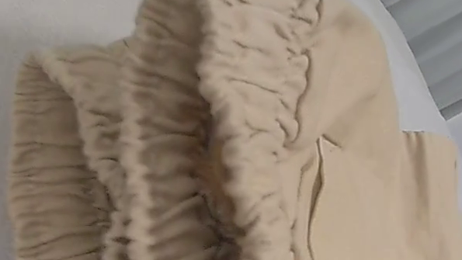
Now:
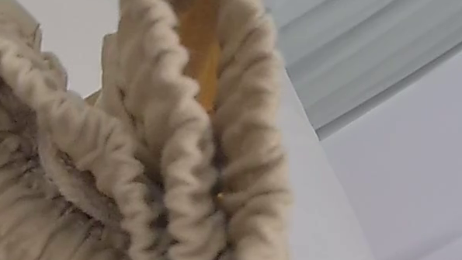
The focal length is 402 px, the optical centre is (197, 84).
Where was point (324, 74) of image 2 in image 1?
[450, 50]
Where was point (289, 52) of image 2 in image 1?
[410, 26]
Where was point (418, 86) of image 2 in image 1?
out of view
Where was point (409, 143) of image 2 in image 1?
out of view
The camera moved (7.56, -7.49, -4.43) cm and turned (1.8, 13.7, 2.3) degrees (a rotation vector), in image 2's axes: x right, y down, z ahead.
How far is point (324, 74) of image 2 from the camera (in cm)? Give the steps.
Match in image 1: (450, 50)
Lens distortion: too large to triangulate
Estimated depth ≈ 194.3 cm
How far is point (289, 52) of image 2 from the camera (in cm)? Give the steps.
Match in image 1: (410, 26)
Lens distortion: too large to triangulate
Estimated depth ≈ 175.2 cm
